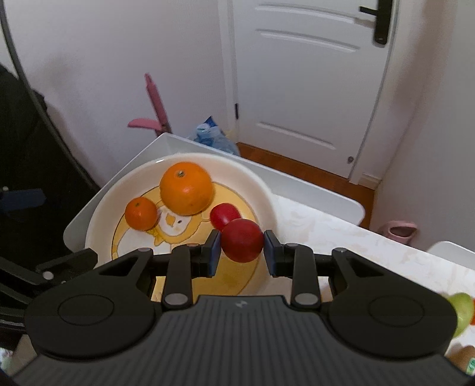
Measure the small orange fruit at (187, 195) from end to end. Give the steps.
Real size ≈ 5.7 cm
Endpoints: (177, 163), (194, 214)
Size in the image = √((194 - 177)² + (214 - 163)²) = 54 px
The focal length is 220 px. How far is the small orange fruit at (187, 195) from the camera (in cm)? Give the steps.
Distance = focal length · real size / size in the image = 220 · 5.7 / 54 = 23.2 cm
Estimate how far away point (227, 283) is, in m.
0.19
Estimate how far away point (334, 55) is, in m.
0.80
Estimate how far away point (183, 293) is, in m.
0.06
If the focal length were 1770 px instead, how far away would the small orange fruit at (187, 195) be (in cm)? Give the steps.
Distance = focal length · real size / size in the image = 1770 · 5.7 / 54 = 186.8 cm
